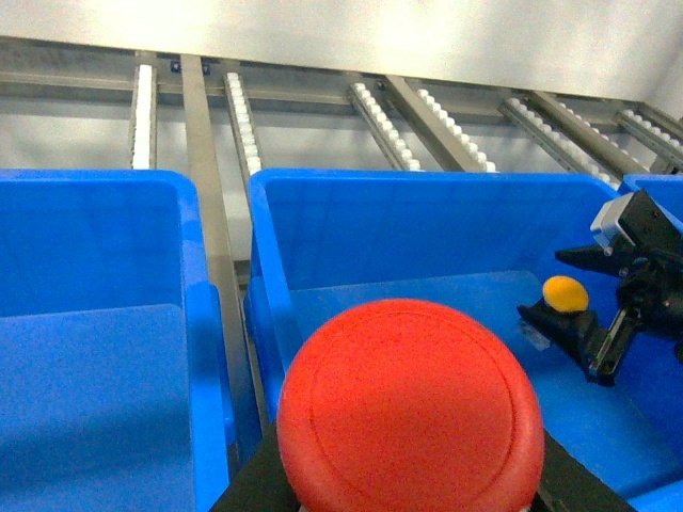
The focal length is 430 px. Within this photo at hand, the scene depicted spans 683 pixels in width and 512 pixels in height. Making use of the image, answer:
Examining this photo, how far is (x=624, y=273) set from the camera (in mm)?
401

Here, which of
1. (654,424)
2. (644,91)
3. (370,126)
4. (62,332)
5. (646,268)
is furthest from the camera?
(644,91)

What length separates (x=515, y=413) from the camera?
6.2 cm

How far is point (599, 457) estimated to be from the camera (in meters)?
0.45

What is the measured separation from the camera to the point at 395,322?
70mm

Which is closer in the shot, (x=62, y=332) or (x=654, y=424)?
(x=62, y=332)

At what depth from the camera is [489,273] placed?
0.60m

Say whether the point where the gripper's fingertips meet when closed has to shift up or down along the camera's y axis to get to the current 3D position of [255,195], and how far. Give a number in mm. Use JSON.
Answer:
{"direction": "up", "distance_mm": 80}

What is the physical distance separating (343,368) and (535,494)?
33mm

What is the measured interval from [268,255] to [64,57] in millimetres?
787

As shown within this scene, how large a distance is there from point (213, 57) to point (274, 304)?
804 millimetres

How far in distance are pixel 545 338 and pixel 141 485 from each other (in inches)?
15.08

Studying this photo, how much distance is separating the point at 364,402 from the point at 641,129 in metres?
1.57

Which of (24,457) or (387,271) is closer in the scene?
(24,457)

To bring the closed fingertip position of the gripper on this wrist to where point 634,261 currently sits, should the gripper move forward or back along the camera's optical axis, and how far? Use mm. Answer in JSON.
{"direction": "forward", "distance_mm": 227}

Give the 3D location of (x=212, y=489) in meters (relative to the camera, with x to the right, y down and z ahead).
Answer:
(-0.065, 0.105, 0.199)

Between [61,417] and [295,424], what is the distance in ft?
1.27

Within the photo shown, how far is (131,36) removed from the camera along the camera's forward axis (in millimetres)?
830

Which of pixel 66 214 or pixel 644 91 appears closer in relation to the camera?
pixel 66 214

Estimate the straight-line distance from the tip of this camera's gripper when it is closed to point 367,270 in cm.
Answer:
41.3

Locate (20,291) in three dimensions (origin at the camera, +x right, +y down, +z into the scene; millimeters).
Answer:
(-295, 24, 381)

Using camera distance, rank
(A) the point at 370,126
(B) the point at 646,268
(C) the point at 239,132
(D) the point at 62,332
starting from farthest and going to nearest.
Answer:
1. (A) the point at 370,126
2. (C) the point at 239,132
3. (D) the point at 62,332
4. (B) the point at 646,268

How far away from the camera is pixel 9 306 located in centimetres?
38.9

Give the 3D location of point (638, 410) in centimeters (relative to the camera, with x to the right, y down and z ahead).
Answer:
(33.3, 16.9, 49.6)

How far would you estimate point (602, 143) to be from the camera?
1.04 m

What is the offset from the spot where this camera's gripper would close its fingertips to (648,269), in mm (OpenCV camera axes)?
(216, -19, 224)

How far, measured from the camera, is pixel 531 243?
576mm
